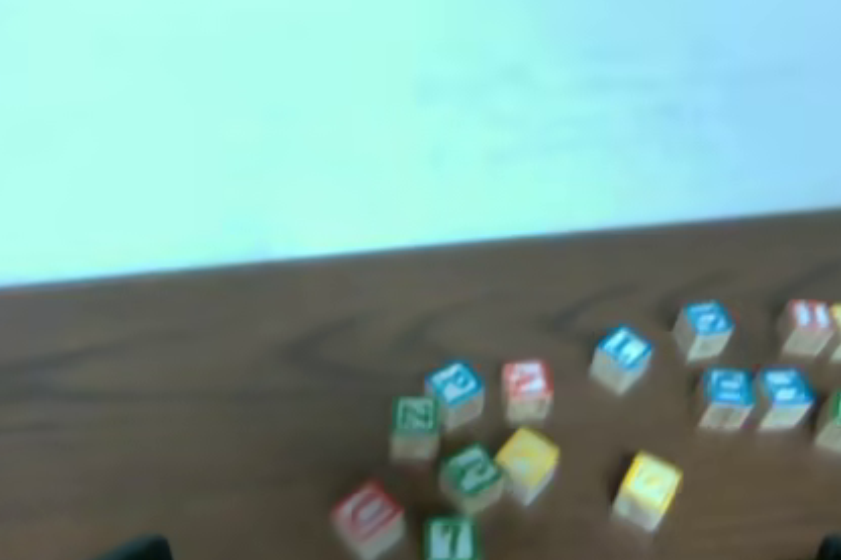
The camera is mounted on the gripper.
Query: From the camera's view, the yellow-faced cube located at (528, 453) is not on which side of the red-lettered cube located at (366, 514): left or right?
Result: Left.
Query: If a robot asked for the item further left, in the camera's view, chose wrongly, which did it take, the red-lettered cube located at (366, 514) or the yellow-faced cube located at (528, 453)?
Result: The yellow-faced cube.
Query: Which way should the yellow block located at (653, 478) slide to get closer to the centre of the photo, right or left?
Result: Left.
